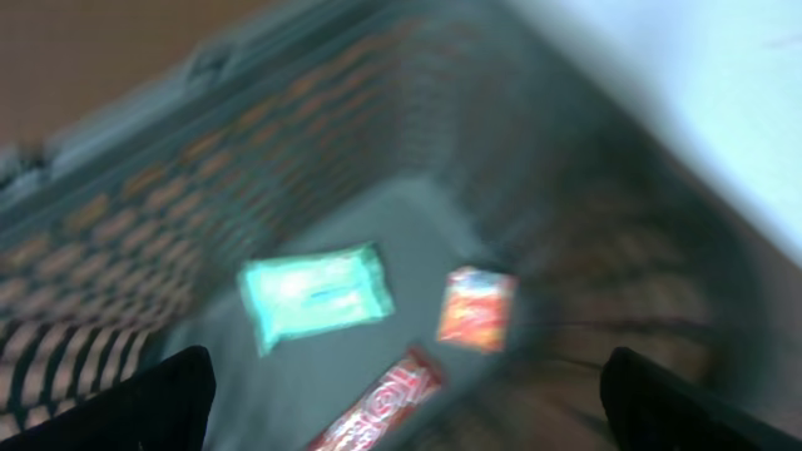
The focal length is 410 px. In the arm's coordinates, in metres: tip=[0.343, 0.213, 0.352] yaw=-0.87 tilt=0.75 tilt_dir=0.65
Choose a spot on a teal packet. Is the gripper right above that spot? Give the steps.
Teal packet: at (315, 297)
Spot straight below the gripper: (385, 354)
Offset right in the image ≈ -0.073 m
Offset up in the image ≈ 0.055 m
Image right, in the arm's axes = (cos(yaw), sin(yaw)) = (cos(-0.87), sin(-0.87)) = (0.645, -0.764)
Image up, in the arm's axes = (-sin(yaw), cos(yaw)) = (0.764, 0.645)
Move = offset right * image right + offset up * image up = -0.073 * (0.645, -0.764) + 0.055 * (0.764, 0.645) = (-0.005, 0.091) m
Goal = tip + move = (0.343, 0.213) + (-0.005, 0.091) = (0.338, 0.304) m
Distance to move = sqrt((-0.005)^2 + 0.091^2) = 0.091 m
Lined up (within 0.02 m)? 0.091 >= 0.02, so no
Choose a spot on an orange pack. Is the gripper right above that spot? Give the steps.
Orange pack: at (476, 307)
Spot straight below the gripper: (385, 354)
Offset right in the image ≈ 0.090 m
Offset up in the image ≈ 0.047 m
Image right, in the arm's axes = (cos(yaw), sin(yaw)) = (cos(-0.87), sin(-0.87)) = (0.645, -0.764)
Image up, in the arm's axes = (-sin(yaw), cos(yaw)) = (0.764, 0.645)
Move = offset right * image right + offset up * image up = 0.090 * (0.645, -0.764) + 0.047 * (0.764, 0.645) = (0.094, -0.038) m
Goal = tip + move = (0.343, 0.213) + (0.094, -0.038) = (0.437, 0.175) m
Distance to move = sqrt(0.094^2 + (-0.038)^2) = 0.101 m
Lined up (within 0.02 m)? 0.101 >= 0.02, so no
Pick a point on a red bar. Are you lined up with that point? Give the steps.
Red bar: at (382, 404)
Spot straight below the gripper: (385, 354)
Offset right in the image ≈ -0.002 m
Offset up in the image ≈ -0.046 m
Image right, in the arm's axes = (cos(yaw), sin(yaw)) = (cos(-0.87), sin(-0.87)) = (0.645, -0.764)
Image up, in the arm's axes = (-sin(yaw), cos(yaw)) = (0.764, 0.645)
Move = offset right * image right + offset up * image up = -0.002 * (0.645, -0.764) + (-0.046) * (0.764, 0.645) = (-0.036, -0.028) m
Goal = tip + move = (0.343, 0.213) + (-0.036, -0.028) = (0.307, 0.185) m
Distance to move = sqrt((-0.036)^2 + (-0.028)^2) = 0.046 m
Lined up (within 0.02 m)? 0.046 >= 0.02, so no
